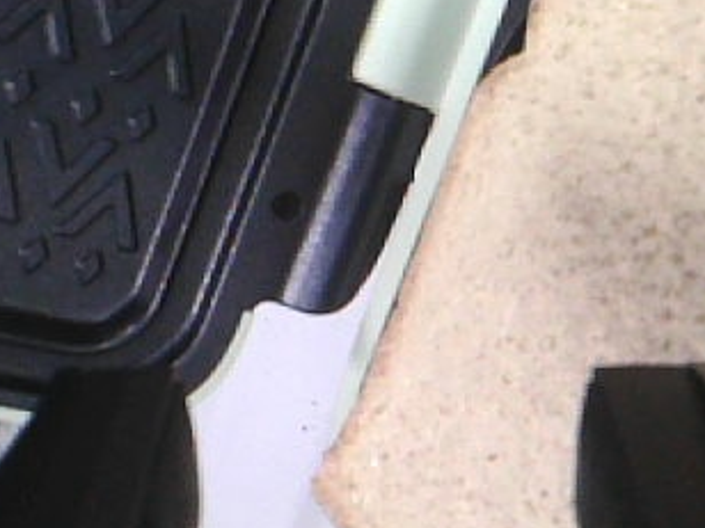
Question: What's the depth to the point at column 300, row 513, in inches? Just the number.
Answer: 12.7

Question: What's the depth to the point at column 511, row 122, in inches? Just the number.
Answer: 7.3

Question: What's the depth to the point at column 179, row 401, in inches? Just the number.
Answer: 4.1

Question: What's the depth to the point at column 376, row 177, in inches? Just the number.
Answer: 8.9

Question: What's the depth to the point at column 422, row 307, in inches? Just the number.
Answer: 7.9

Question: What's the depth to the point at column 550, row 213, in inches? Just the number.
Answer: 7.0

